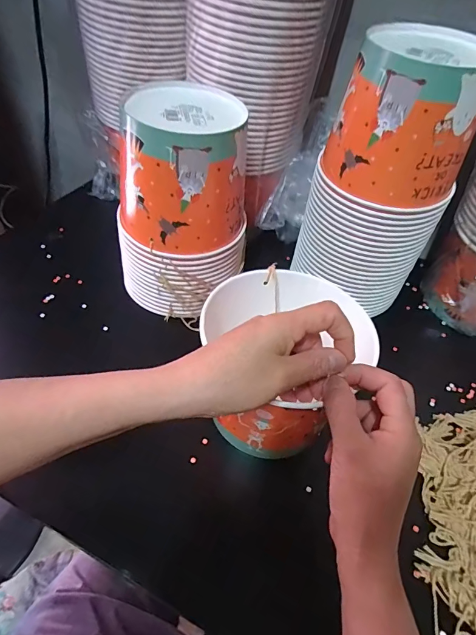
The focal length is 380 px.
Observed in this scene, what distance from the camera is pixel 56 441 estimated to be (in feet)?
0.799

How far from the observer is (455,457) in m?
0.398

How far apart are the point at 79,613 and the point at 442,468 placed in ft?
1.457

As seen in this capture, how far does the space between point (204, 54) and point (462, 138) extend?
1.004 feet

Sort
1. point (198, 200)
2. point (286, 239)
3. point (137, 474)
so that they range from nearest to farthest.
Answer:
point (198, 200) → point (137, 474) → point (286, 239)

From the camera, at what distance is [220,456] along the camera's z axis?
49.0cm

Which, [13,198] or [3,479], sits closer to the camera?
[3,479]

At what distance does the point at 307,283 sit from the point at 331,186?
13.6cm

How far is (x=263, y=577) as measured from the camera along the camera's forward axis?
0.463 metres

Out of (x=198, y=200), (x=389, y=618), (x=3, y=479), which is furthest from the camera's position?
(x=198, y=200)

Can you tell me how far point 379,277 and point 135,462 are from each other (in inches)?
15.51

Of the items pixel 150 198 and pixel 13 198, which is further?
pixel 13 198

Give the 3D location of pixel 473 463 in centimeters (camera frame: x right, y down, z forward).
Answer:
(24.0, 14.9, 38.9)

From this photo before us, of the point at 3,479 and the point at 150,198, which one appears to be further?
the point at 150,198

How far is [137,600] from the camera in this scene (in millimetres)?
495

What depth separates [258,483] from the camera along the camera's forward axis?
0.490 m

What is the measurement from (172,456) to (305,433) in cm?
19.8

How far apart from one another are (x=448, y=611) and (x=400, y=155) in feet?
1.355

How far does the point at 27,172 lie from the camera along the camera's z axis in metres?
0.901

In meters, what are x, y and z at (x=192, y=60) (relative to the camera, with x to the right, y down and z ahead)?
(-0.057, -0.322, 0.478)

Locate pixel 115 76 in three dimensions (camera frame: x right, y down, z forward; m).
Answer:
(-0.168, -0.331, 0.523)

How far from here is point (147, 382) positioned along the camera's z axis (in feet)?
0.795

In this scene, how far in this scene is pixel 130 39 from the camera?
486 millimetres
